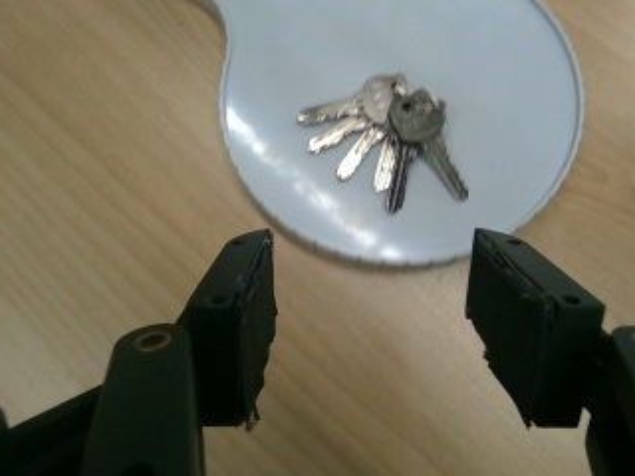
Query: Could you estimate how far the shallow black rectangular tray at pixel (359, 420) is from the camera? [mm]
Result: I can't see the shallow black rectangular tray here.
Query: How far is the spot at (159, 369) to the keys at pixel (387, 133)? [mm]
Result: 162 mm
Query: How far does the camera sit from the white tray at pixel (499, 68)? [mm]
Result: 203 mm
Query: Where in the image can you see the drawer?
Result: I can't see the drawer here.
